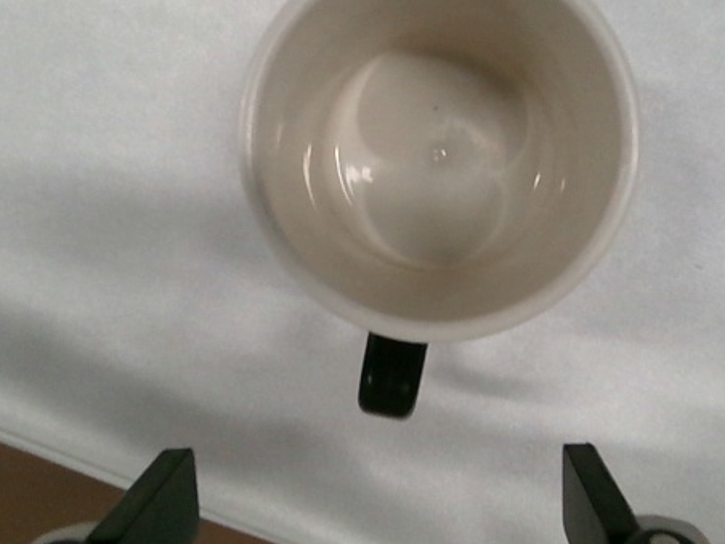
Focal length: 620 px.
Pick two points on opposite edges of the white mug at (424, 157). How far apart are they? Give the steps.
True span ≈ 10.8 cm
Edges: (271, 245), (620, 47)
Apparent span = √((620 - 271)² + (245 - 47)²) = 401 px
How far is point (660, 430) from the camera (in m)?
0.23
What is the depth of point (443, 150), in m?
0.23
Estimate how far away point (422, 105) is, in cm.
22.8
